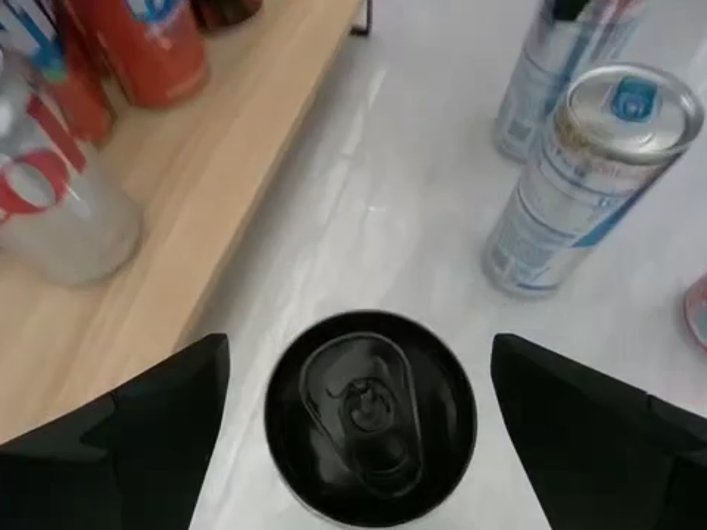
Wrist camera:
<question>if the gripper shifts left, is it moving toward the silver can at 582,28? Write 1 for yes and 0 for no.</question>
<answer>0</answer>
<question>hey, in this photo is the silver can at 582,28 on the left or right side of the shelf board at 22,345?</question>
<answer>Right</answer>
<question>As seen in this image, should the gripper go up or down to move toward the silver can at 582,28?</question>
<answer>Up</answer>
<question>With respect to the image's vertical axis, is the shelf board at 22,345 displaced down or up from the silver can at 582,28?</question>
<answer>Down</answer>
